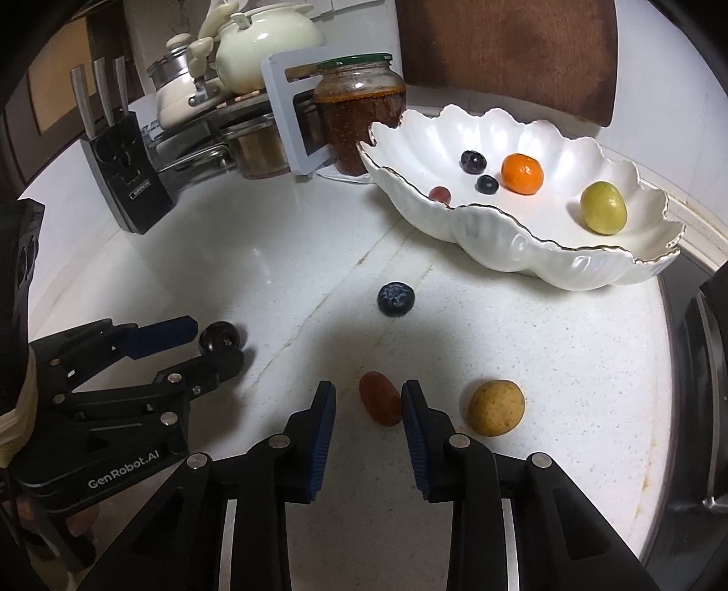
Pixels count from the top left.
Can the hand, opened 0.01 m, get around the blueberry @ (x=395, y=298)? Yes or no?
No
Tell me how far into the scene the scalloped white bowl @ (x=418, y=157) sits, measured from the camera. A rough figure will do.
Its depth is about 25 cm.
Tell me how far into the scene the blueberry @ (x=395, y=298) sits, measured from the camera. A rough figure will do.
Somewhere near 16 cm.
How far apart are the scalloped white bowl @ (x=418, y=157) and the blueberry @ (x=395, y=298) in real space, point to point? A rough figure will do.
About 18 cm, straight-line.
